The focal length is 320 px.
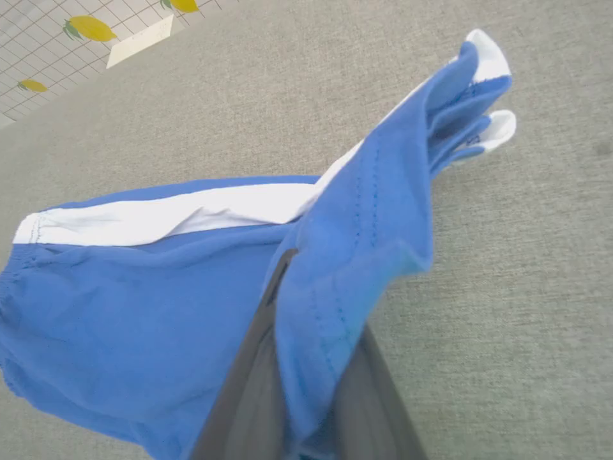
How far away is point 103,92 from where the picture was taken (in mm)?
318

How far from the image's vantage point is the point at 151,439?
159mm

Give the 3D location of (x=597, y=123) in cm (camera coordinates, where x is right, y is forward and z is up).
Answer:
(13.2, 14.1, 4.8)

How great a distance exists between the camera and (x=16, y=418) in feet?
0.737

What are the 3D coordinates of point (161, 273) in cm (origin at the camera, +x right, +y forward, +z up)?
(-8.4, 18.0, -2.5)

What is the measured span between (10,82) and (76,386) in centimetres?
117.9

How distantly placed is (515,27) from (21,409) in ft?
1.363

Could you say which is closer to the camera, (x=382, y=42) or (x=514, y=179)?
(x=514, y=179)

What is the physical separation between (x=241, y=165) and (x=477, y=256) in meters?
0.146

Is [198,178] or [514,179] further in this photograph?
[198,178]

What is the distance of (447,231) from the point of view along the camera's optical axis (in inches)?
5.87

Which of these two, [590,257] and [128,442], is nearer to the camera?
[590,257]

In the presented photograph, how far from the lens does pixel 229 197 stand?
17.5 cm

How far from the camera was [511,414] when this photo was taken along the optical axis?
0.123m

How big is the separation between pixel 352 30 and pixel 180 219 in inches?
6.66

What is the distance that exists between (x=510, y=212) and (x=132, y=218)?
0.680 ft

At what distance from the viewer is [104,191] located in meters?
0.253

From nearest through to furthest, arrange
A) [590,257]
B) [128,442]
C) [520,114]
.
1. [590,257]
2. [520,114]
3. [128,442]

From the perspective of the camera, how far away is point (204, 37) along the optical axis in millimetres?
283

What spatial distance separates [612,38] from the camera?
0.494 feet

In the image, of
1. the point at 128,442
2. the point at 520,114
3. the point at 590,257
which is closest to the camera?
the point at 590,257

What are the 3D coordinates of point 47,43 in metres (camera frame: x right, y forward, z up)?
(-0.682, 0.786, 0.494)

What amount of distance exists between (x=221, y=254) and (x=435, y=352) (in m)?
0.115
